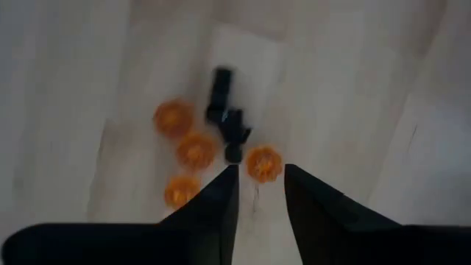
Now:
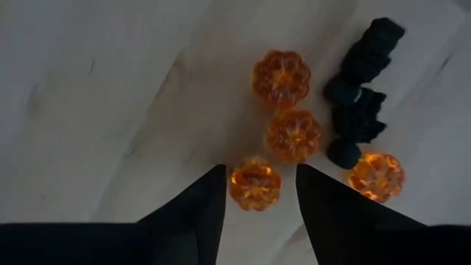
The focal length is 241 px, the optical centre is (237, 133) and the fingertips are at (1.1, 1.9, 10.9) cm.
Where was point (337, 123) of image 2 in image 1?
[223, 135]
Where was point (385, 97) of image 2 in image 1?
[243, 110]
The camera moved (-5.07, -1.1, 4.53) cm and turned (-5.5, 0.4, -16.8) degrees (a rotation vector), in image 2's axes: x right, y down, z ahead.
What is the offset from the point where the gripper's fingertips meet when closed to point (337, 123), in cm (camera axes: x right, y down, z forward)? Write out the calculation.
Match in image 1: (223, 135)
Lens distortion: small
Without the rotation = (223, 135) rotated by (5.5, -0.4, 16.8) degrees = (225, 108)
Shift in x = 225 - 337 = -112 px
Pixels from centre = 225 - 237 = -12 px
Depth = (focal length · move right - pixels from centre · move ahead) / shift = (241 · (-5.07) - (-12) · 4.53) / (-112) = (-1221.87 - (-54.36)) / (-112) = -1167.51 / (-112) = 10.4 cm
Right of the camera = (x - centre x) · depth / focal length = (337 - 237) · 10.4 / 241 = 4.3 cm
Down from the camera = (y - centre y) · depth / focal length = (123 - 133) · 10.4 / 241 = -0.4 cm
Offset = (right, down, depth) - fingertips = (4.3, -0.4, 10.4) - (1.1, 1.9, 10.9) = (3.2, -2.3, -0.5) cm
Between the fingers? no
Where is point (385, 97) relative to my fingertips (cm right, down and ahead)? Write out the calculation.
Match in image 1: (243, 110)
Lens distortion: small
Without the rotation = (243, 110) rotated by (5.5, -0.4, 16.8) degrees = (251, 89)
Shift in x = 251 - 385 = -134 px
Pixels from centre = 251 - 237 = 14 px
Depth = (focal length · move right - pixels from centre · move ahead) / shift = (241 · (-5.07) - 14 · 4.53) / (-134) = (-1221.87 - 63.42) / (-134) = -1285.29 / (-134) = 9.6 cm
Right of the camera = (x - centre x) · depth / focal length = (385 - 237) · 9.6 / 241 = 5.9 cm
Down from the camera = (y - centre y) · depth / focal length = (97 - 133) · 9.6 / 241 = -1.4 cm
Offset = (right, down, depth) - fingertips = (5.9, -1.4, 9.6) - (1.1, 1.9, 10.9) = (4.8, -3.3, -1.3) cm
Between the fingers? no
